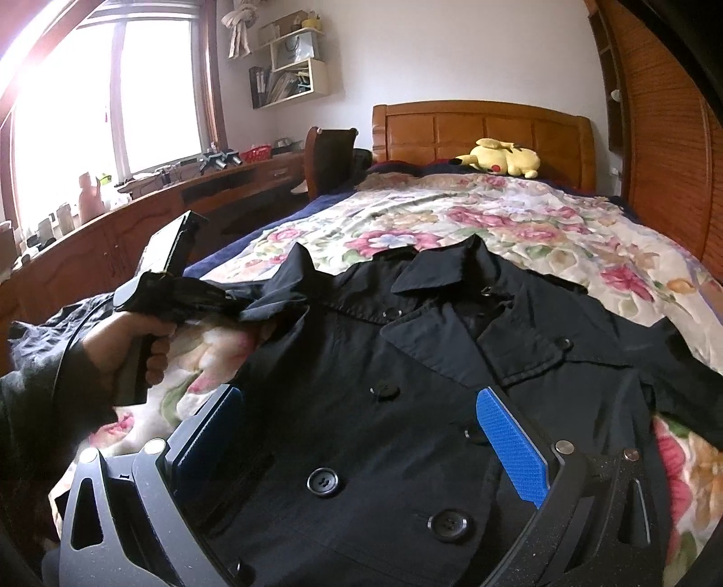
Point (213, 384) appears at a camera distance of 11 inches.
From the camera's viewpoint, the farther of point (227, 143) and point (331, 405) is point (227, 143).
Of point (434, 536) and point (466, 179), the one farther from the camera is point (466, 179).
